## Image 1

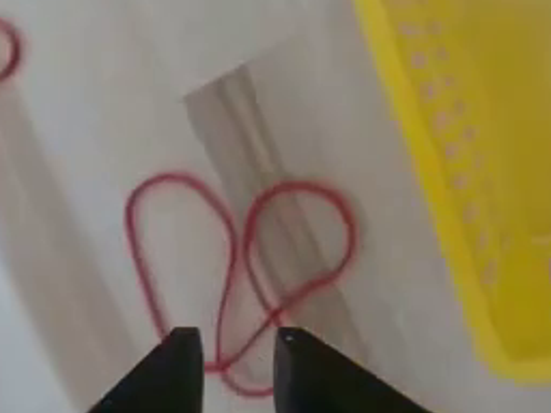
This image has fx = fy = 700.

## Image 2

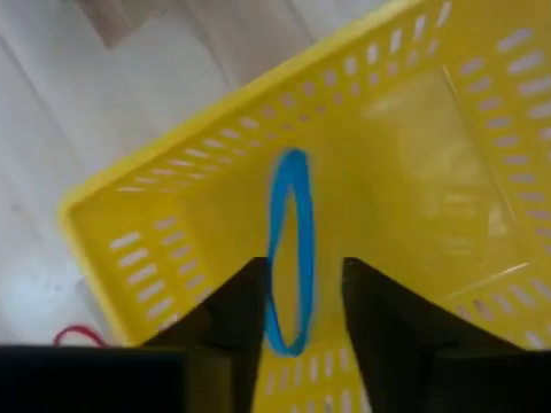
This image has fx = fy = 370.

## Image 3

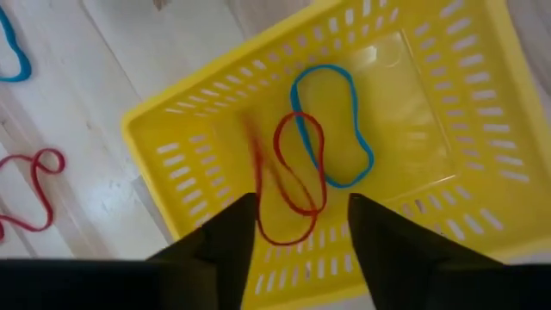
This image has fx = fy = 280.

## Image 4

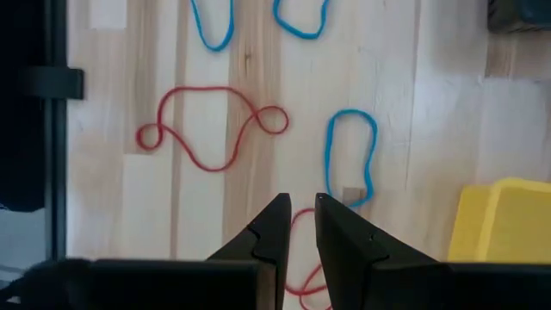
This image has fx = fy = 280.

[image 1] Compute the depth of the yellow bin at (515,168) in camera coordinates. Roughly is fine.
That's 0.20 m.
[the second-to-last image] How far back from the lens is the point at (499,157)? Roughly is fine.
0.11 m, roughly.
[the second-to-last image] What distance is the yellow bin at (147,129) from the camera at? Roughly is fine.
Maybe 0.13 m.
